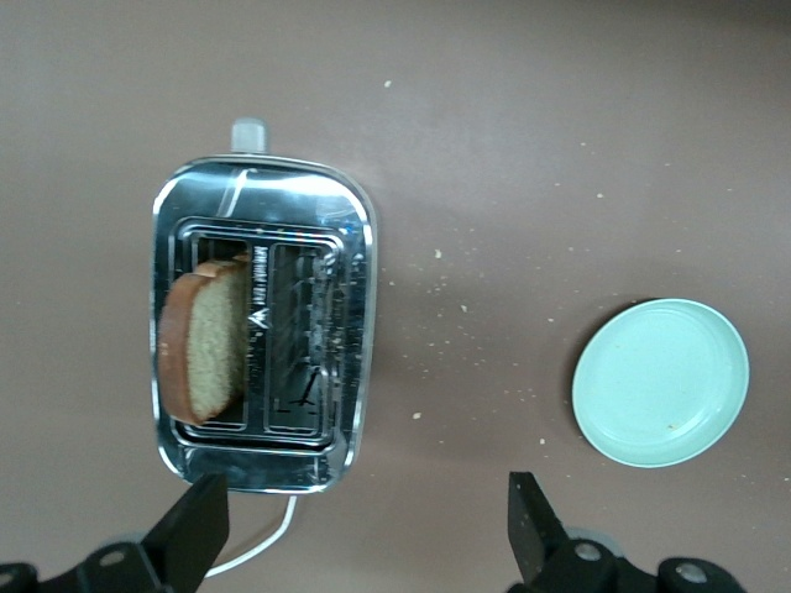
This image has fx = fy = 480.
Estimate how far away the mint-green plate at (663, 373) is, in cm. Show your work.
Physical span: about 19.6 cm
Edge pixels: (574, 382), (747, 382)
Span in pixels = 747 - 574 = 173 px
Distance = focal length * physical span / span in pixels = 480 * 19.6 / 173 = 54.4 cm
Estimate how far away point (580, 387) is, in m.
0.534
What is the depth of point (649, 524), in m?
0.589
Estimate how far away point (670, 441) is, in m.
0.557
